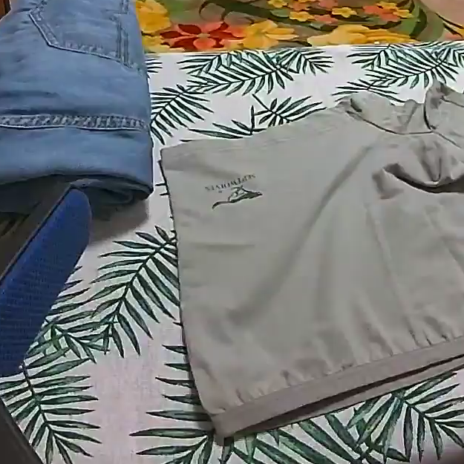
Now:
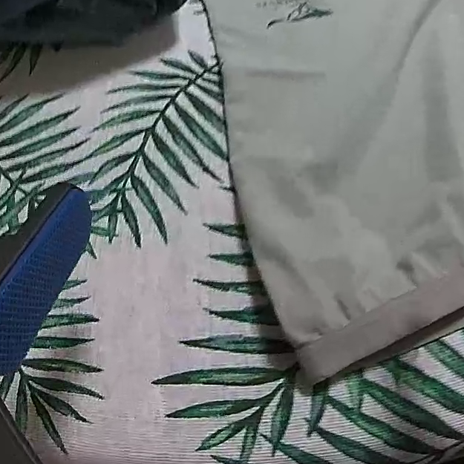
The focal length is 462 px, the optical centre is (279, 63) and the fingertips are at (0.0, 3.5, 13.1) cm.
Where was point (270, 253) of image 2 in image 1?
[199, 364]
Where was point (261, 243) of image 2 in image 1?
[194, 357]
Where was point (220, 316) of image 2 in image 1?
[171, 399]
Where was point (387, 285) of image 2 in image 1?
[271, 384]
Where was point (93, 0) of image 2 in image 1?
[86, 193]
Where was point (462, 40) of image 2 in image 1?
[360, 210]
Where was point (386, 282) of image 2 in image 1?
[271, 382]
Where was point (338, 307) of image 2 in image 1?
[236, 395]
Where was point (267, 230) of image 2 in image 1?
[198, 350]
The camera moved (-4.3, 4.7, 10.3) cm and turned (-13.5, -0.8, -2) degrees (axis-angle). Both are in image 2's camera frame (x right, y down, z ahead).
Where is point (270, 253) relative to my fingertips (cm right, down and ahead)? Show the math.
Match in image 1: (199, 364)
Lens distortion: too large to triangulate
Estimated depth ~ 15.2 cm
Right of the camera ~ -0.3 cm
Down from the camera ~ 6.6 cm
Offset = (right, down, depth) - fingertips = (-0.3, 6.6, 15.2) - (0.0, 3.5, 13.1) = (-0.3, 3.1, 2.1) cm
Between the fingers? no
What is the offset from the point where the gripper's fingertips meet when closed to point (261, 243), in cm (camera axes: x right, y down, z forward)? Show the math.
Match in image 1: (194, 357)
Lens distortion: too large to triangulate
Estimated depth ~ 15.6 cm
Right of the camera ~ -0.6 cm
Down from the camera ~ 6.4 cm
Offset = (right, down, depth) - fingertips = (-0.6, 6.4, 15.6) - (0.0, 3.5, 13.1) = (-0.6, 2.9, 2.5) cm
Between the fingers? no
